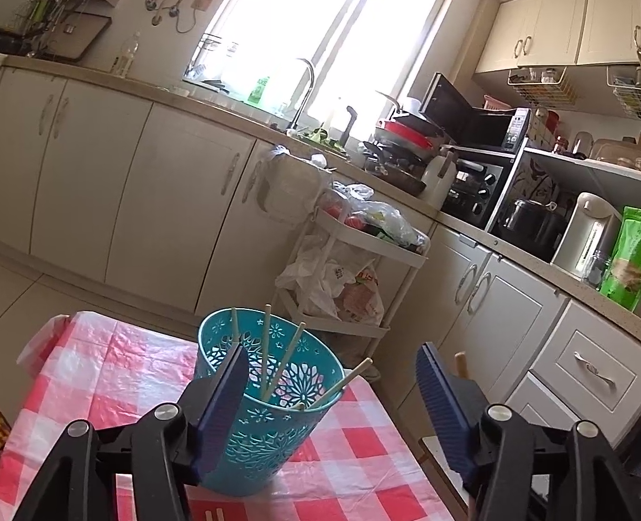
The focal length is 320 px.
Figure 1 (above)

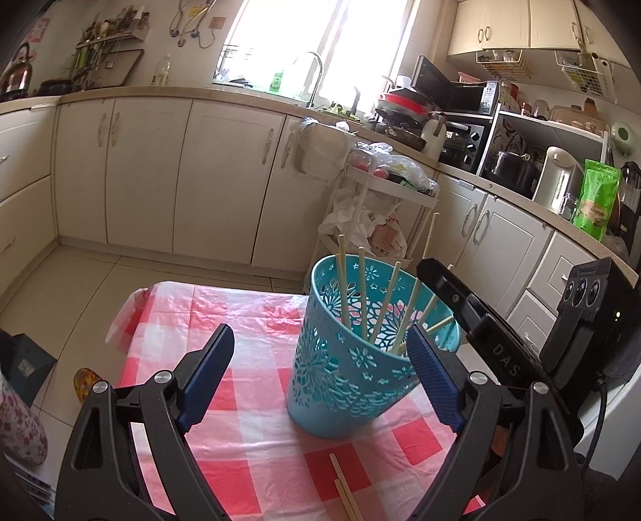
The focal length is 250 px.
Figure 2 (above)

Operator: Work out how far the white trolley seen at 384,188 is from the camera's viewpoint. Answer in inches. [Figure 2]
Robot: 30.4
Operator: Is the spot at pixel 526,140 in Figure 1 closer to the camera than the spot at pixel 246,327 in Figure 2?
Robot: No.
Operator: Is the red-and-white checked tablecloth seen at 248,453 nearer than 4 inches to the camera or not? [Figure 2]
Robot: No.
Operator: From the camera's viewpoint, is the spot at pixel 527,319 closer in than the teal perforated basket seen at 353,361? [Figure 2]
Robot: No.
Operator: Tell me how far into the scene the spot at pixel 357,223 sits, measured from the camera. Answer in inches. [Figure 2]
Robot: 33.7
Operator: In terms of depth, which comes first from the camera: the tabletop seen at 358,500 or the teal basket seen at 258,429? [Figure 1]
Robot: teal basket
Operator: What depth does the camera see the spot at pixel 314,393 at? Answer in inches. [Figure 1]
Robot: 11.9
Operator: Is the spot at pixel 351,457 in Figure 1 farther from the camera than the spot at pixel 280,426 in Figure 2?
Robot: Yes.
